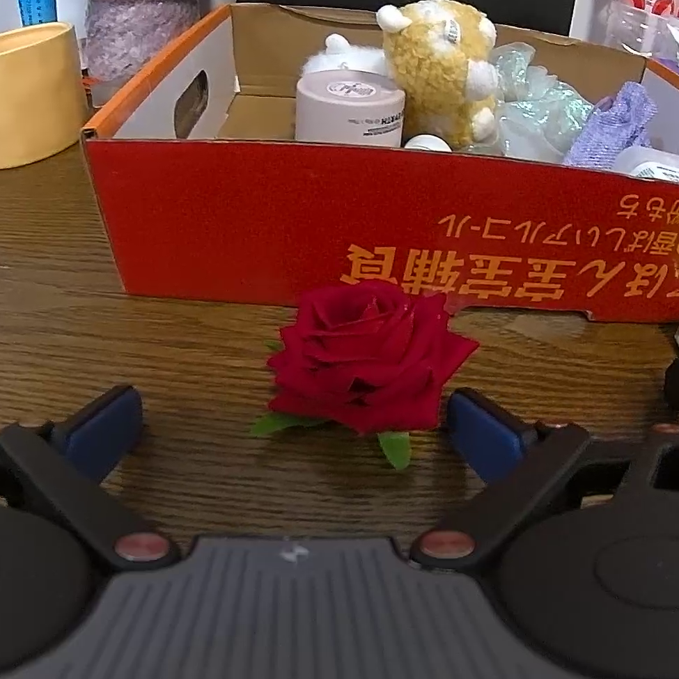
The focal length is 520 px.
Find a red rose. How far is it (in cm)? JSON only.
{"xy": [369, 357], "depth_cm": 14.0}
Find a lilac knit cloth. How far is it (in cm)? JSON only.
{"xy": [616, 127], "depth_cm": 25.9}
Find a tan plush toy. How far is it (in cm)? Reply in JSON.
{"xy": [439, 46], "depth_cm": 21.6}
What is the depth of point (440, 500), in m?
0.14
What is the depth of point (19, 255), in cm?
22.4
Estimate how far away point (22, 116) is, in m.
0.28
